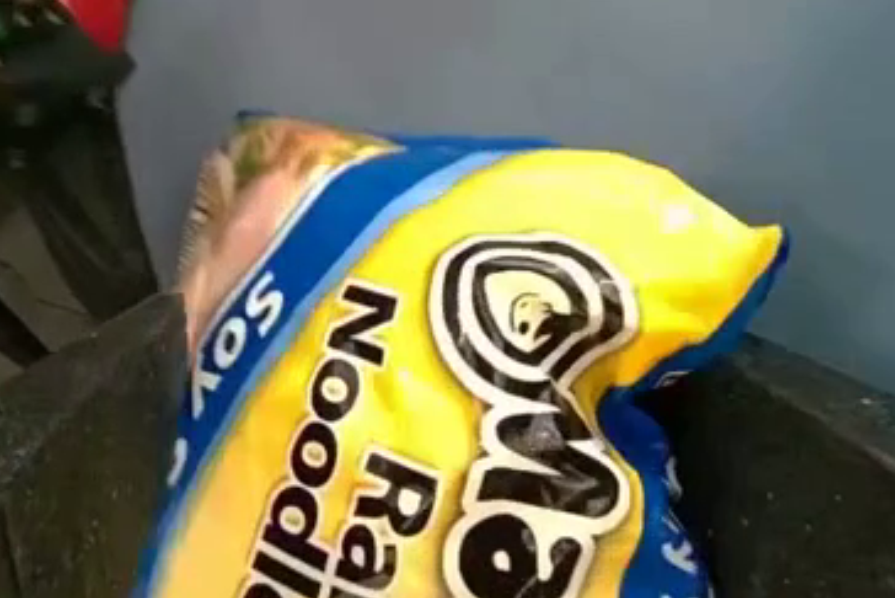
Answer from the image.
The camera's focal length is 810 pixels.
Input: Sideways adjustment for the blue-yellow packet seen at [478, 404]?
Output: right 0.3 centimeters
